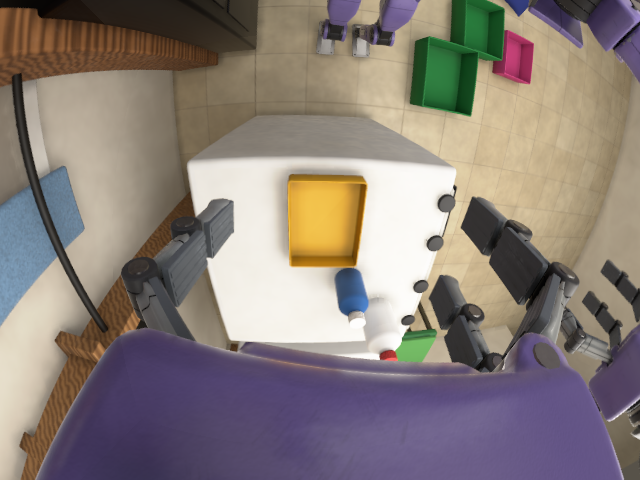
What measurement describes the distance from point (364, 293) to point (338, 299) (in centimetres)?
7.1

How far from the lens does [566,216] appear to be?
6.316 ft

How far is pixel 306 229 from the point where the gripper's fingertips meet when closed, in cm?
54.4

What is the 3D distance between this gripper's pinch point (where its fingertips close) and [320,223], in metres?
0.535

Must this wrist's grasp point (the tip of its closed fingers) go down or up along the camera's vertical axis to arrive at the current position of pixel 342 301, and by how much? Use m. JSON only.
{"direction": "down", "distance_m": 0.163}

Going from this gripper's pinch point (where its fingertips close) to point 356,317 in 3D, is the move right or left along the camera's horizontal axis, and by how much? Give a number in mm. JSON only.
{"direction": "right", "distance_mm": 75}

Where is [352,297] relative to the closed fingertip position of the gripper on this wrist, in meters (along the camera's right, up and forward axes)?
(0.069, -0.151, 0.520)

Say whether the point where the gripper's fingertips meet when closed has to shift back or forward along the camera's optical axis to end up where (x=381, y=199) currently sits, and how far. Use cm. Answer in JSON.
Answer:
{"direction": "forward", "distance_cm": 50.9}

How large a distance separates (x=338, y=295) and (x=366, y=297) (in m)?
0.076

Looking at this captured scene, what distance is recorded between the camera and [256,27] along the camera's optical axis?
3.630ft

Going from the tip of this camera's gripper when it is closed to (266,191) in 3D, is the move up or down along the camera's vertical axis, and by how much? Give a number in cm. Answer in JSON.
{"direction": "up", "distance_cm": 11.5}

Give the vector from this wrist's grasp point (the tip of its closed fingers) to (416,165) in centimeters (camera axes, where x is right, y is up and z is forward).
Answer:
(22.5, 18.2, 46.6)

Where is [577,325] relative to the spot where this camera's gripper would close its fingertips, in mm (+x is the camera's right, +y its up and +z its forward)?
(230, -84, 10)

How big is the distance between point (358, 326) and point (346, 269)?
6.98 inches

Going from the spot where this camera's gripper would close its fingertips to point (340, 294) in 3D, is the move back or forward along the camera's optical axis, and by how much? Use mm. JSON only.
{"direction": "forward", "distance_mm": 549}

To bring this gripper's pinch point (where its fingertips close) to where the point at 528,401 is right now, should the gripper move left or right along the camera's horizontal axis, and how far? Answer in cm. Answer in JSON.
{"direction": "right", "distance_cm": 1.7}

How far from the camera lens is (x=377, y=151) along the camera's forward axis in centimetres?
68.0

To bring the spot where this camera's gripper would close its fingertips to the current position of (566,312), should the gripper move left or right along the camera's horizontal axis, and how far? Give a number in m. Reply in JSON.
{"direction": "right", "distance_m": 0.223}

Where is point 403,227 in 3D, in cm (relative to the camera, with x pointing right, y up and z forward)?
(23.0, 3.4, 70.4)

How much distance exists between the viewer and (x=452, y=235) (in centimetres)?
196.7
